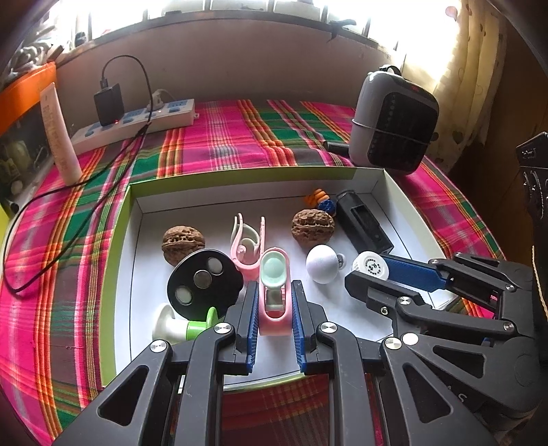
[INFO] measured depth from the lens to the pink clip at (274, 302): 10.7cm
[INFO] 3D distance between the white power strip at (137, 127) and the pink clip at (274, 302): 32.2cm
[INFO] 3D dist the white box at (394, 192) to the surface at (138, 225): 23.7cm
